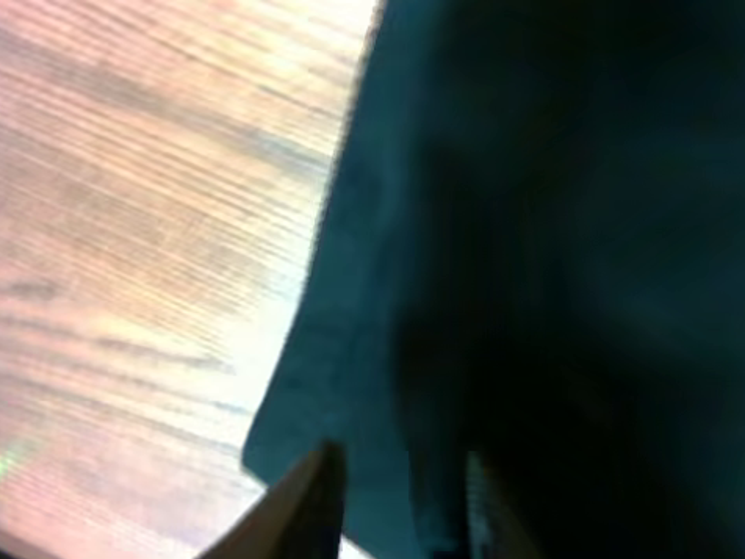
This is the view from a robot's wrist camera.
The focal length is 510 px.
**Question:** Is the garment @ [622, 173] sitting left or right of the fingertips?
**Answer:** Right.

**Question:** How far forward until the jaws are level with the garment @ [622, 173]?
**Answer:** 6.0 cm.

